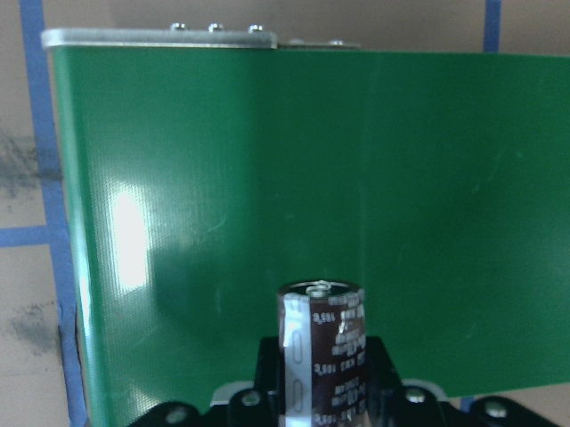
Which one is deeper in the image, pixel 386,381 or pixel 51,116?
pixel 51,116
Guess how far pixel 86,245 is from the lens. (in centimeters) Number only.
16
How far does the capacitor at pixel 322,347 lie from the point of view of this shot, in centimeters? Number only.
13
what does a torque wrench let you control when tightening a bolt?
how tight it gets
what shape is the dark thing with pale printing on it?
cylindrical
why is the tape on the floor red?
the tape on the floor is actually blue, not red.
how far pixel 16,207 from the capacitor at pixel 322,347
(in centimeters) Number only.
18
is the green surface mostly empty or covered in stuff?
it's mostly empty.
